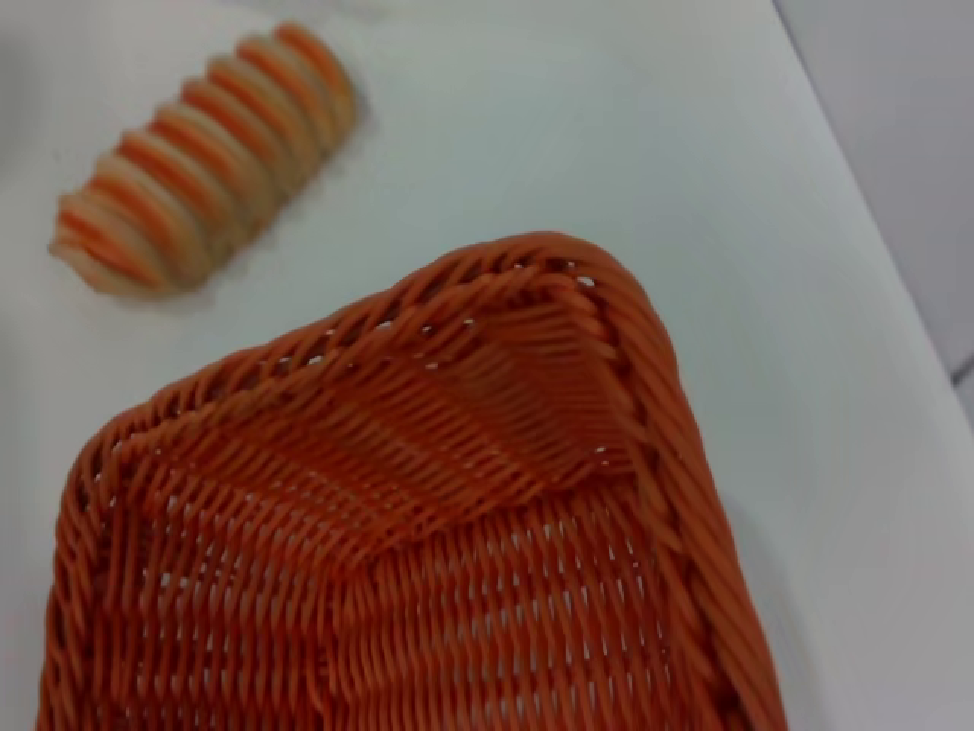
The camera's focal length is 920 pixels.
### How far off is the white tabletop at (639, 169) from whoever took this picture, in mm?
420 millimetres

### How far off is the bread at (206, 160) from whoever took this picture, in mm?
366 millimetres

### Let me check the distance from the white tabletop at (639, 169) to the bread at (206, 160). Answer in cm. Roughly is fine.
19 centimetres

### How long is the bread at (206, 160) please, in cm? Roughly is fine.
14 centimetres

